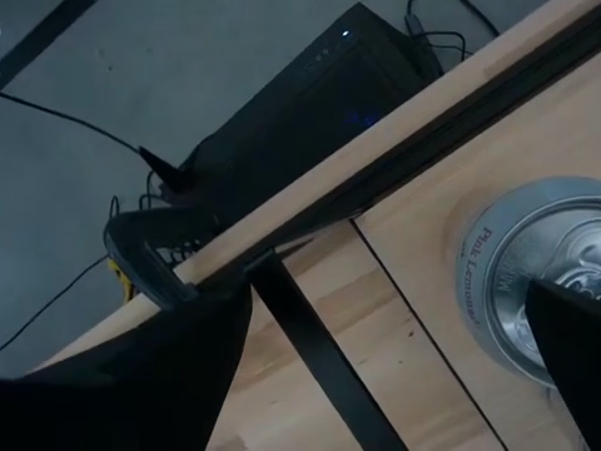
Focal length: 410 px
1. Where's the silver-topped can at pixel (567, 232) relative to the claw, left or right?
right
